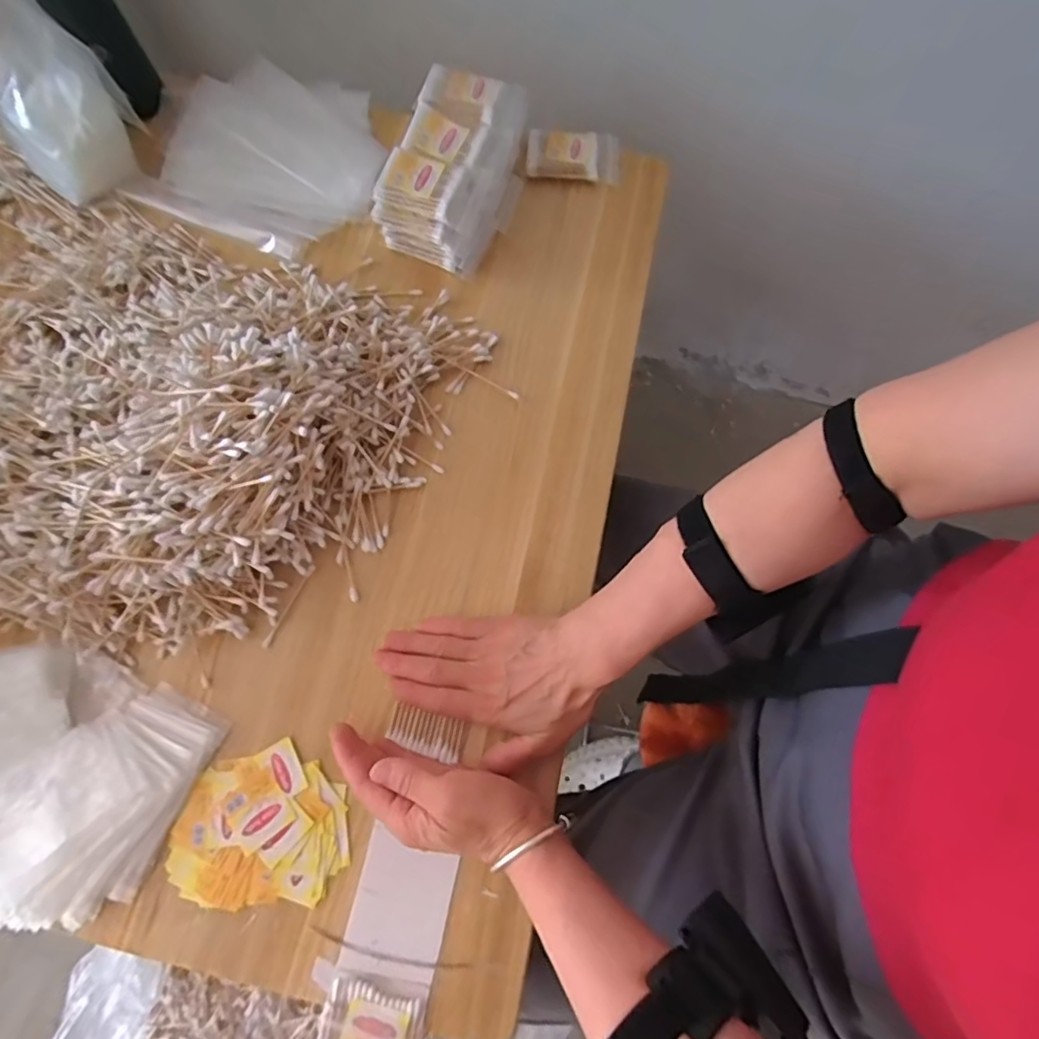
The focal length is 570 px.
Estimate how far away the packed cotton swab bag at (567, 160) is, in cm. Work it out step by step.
Endpoints: (526, 151), (619, 160)
Real size ≈ 8.9 cm
Size in the image = sqrt((619 - 526)^2 + (160 - 151)^2) = 93 px
Depth = focal length * real size / size in the image = 570 * 8.9 / 93 = 54.5 cm
